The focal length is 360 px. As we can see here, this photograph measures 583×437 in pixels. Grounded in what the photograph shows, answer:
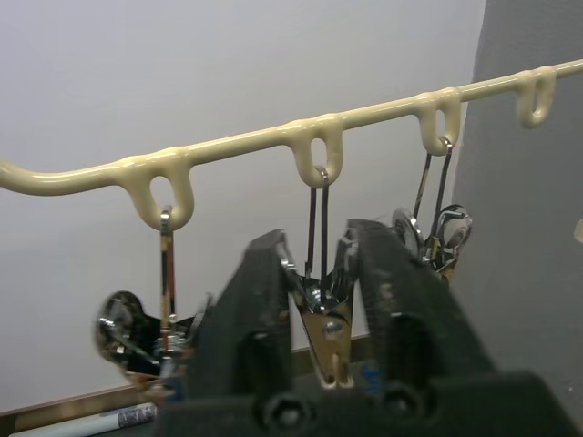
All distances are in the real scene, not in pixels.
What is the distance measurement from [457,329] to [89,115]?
648 mm

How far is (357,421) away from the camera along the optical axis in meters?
0.047

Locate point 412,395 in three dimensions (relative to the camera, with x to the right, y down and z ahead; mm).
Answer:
(17, 25, 50)

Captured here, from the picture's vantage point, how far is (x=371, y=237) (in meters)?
0.092

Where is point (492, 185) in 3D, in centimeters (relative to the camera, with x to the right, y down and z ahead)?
(38.7, -5.6, 69.2)

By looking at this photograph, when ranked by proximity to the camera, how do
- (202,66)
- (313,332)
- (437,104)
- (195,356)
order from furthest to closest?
(202,66) > (437,104) > (313,332) > (195,356)

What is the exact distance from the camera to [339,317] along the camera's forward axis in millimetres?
106

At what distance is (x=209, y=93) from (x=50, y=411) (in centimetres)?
71.9

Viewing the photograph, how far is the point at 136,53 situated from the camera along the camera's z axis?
0.557m

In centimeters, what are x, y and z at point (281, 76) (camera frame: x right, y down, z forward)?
(-1.8, -24.2, 63.5)

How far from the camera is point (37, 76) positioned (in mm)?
522

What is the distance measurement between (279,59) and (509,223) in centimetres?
51.7

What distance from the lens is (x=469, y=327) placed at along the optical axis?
0.212ft

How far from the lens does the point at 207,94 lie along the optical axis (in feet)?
2.025

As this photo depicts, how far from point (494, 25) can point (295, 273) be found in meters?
0.757

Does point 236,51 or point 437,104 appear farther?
point 236,51

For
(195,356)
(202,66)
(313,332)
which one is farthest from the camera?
(202,66)

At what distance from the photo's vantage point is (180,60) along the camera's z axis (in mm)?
583

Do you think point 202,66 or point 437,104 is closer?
point 437,104

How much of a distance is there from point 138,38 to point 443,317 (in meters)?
0.622

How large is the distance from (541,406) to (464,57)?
2.603 ft

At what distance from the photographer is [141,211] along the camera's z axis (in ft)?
0.397
